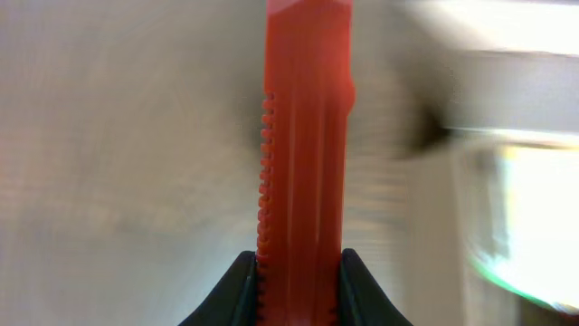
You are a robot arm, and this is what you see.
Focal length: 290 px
Give me the depth of the point at (x=106, y=188). [centimetres] Format: JSON
Answer:
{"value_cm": 23.1}
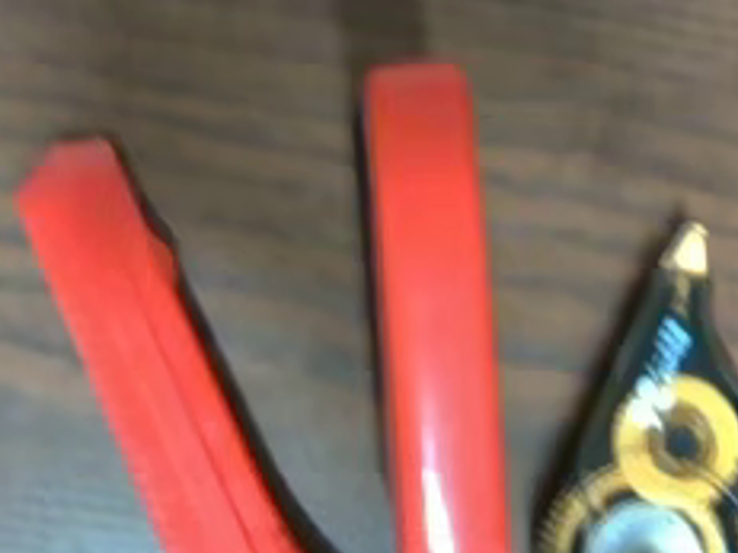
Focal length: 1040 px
Give me the depth of the point at (x=682, y=350). [centimetres] Format: JSON
Answer:
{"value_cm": 22.6}
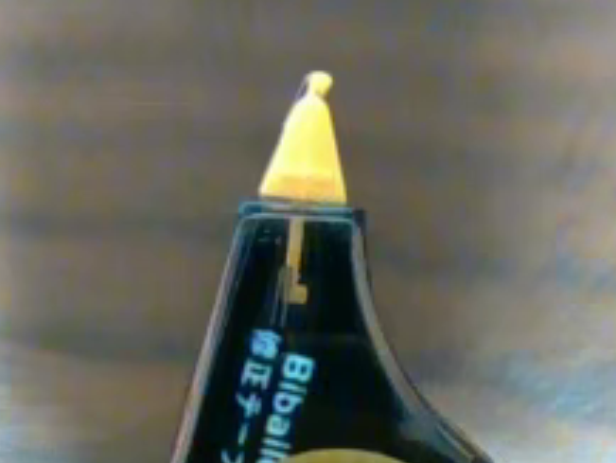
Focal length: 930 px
Give me the depth of the point at (x=256, y=174). [centimetres] Format: JSON
Answer:
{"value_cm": 12.4}
